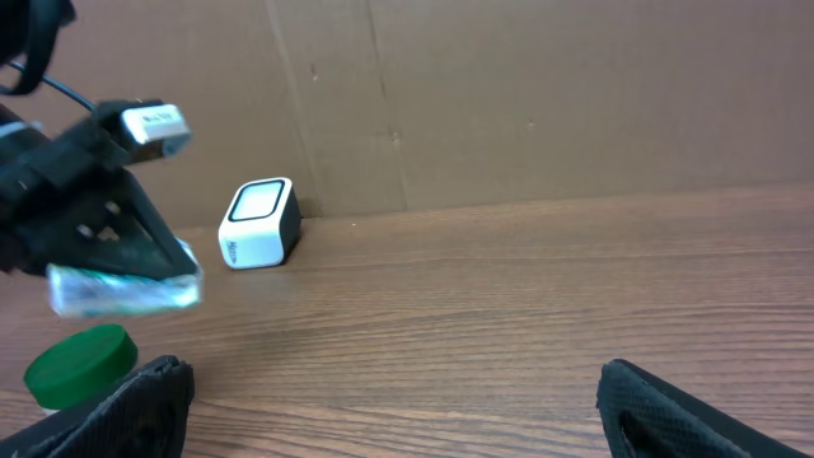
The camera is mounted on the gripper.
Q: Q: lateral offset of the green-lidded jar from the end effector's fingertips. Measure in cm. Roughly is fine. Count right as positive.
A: -23
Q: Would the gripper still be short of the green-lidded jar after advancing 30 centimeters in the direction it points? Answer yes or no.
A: no
